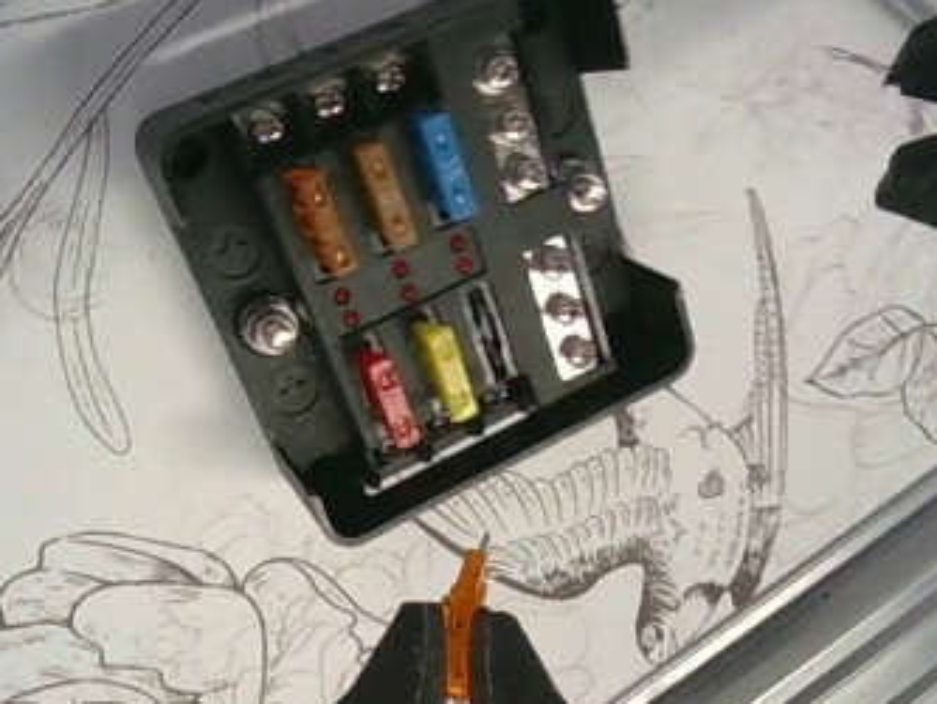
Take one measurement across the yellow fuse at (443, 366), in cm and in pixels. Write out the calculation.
Real size ≈ 2.0 cm
Edge pixels: (429, 322), (462, 421)
Size in pixels = √((462 - 429)² + (421 - 322)²) = 104 px
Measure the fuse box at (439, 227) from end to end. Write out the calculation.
Real size ≈ 8.7 cm
Edge pixels: (358, 36), (533, 445)
Size in pixels = √((533 - 358)² + (445 - 36)²) = 445 px
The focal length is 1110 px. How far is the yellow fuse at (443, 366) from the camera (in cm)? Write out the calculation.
Distance = focal length × real size / size in pixels = 1110 × 2.0 / 104 = 21.3 cm
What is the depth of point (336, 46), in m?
0.206
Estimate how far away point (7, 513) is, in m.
0.222
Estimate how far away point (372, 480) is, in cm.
22.9
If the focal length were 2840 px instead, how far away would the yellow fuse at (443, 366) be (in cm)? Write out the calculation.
Distance = focal length × real size / size in pixels = 2840 × 2.0 / 104 = 54.6 cm
